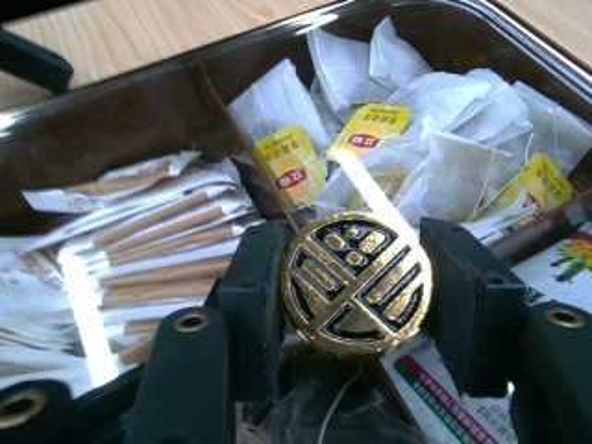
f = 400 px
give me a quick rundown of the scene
A dark gripper has a round gold-and-black token between its jaws, above a dark brown compartmented box. The box has tea bags with yellow tags in one section and thin white-and-brown packets in another, with more printed packets at the lower right. The box sits on a light wood-grain surface.
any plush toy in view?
No, no plush toy here.
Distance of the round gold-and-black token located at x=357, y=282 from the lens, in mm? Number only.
83
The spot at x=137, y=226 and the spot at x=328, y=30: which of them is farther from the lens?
spot at x=328, y=30
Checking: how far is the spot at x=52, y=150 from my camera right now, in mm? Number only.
166
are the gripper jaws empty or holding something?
Holding something.
